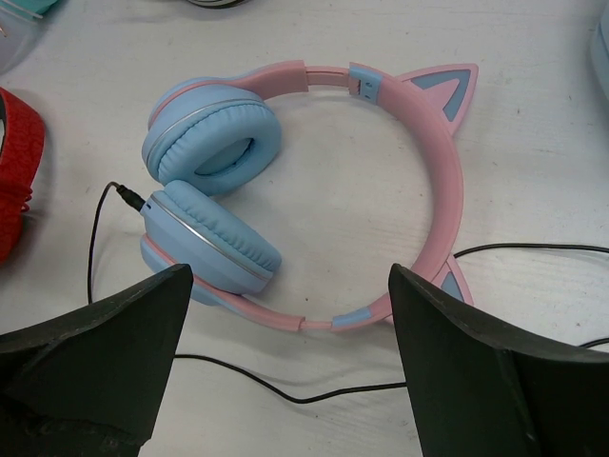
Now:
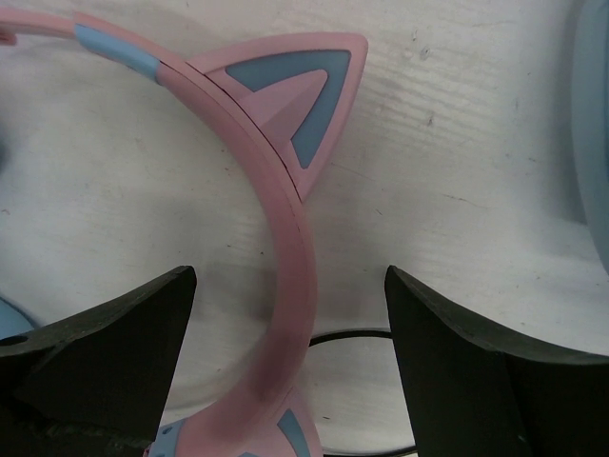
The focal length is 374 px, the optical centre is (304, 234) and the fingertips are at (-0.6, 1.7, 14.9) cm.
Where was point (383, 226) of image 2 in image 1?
[499, 171]
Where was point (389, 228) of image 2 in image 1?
[502, 173]
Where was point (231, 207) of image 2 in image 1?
[401, 168]
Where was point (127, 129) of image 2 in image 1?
[346, 133]
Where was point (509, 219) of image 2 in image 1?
[584, 160]
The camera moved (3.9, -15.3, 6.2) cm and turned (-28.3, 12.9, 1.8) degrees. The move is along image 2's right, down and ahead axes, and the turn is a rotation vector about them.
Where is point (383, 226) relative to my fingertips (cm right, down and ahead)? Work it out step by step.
Same point in image 1: (499, 171)
Lens distortion: small
With the camera's turn undone = (499, 171) rotated by (28.3, -12.9, -1.8) degrees = (427, -45)
Disparity in y = -45 - 226 = -271 px
Pixels from centre = -45 - 234 = -279 px
Depth = (focal length * move down - pixels from centre * move ahead) / disparity = (374 * (-15.3) - (-279) * 6.2) / (-271) = (-5722.2 - (-1729.8)) / (-271) = -3992.4 / (-271) = 14.7 cm
Right of the camera = (x - centre x) * depth / focal length = (383 - 304) * 14.7 / 374 = 3.1 cm
Down from the camera = (y - centre y) * depth / focal length = (226 - 234) * 14.7 / 374 = -0.3 cm
Offset = (right, down, depth) - fingertips = (3.1, -0.3, 14.7) - (-0.6, 1.7, 14.9) = (3.7, -2.0, -0.2) cm
If I closed now, would that point be between the fingertips? maybe
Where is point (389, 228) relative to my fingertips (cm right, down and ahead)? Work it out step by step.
Same point in image 1: (502, 173)
Lens distortion: small
With the camera's turn undone = (502, 173) rotated by (28.3, -12.9, -1.8) degrees = (430, -42)
Disparity in y = -42 - 228 = -270 px
Pixels from centre = -42 - 234 = -276 px
Depth = (focal length * move down - pixels from centre * move ahead) / disparity = (374 * (-15.3) - (-276) * 6.2) / (-270) = (-5722.2 - (-1711.2)) / (-270) = -4011 / (-270) = 14.9 cm
Right of the camera = (x - centre x) * depth / focal length = (389 - 304) * 14.9 / 374 = 3.4 cm
Down from the camera = (y - centre y) * depth / focal length = (228 - 234) * 14.9 / 374 = -0.2 cm
Offset = (right, down, depth) - fingertips = (3.4, -0.2, 14.9) - (-0.6, 1.7, 14.9) = (4.0, -1.9, 0.0) cm
If I closed now, would that point be between the fingertips? maybe
